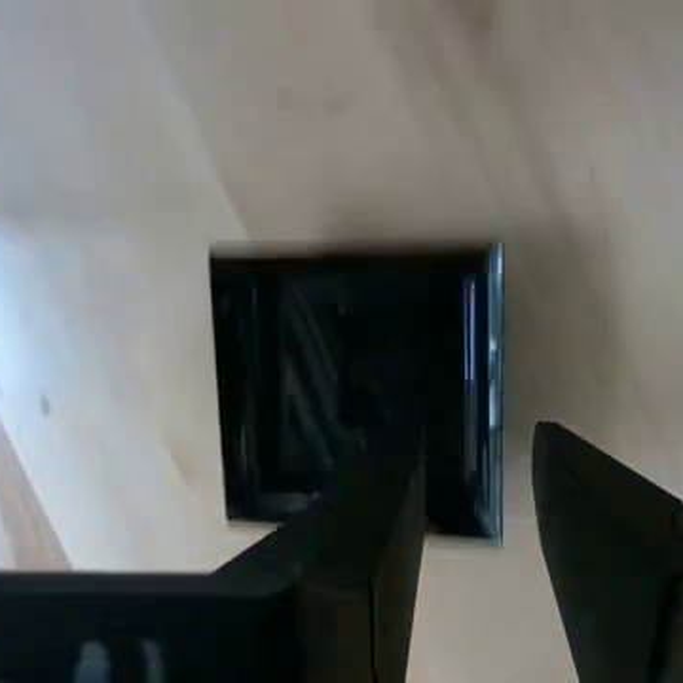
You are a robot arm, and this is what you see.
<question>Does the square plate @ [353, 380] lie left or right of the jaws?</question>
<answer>Left</answer>
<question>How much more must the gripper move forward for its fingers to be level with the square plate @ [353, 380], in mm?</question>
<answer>29 mm</answer>
